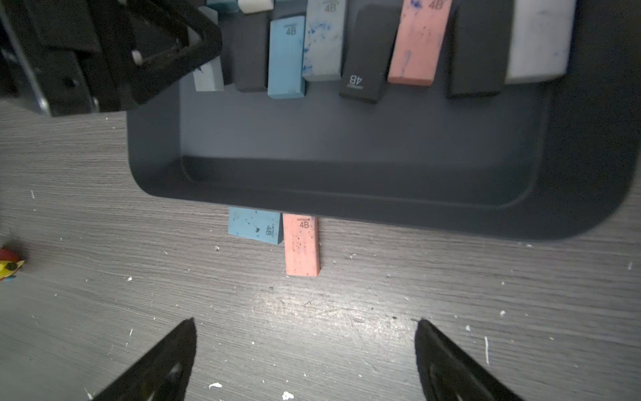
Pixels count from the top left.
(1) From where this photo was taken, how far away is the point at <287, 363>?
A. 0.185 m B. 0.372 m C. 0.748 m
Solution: A.
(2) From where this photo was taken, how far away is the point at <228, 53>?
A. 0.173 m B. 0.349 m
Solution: A.
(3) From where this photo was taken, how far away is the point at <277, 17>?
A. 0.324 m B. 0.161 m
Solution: B.
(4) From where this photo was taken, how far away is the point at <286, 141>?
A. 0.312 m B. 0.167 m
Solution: B.
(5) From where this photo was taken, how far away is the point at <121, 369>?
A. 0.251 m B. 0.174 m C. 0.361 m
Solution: A.
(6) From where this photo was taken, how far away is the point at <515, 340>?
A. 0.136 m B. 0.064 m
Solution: A.
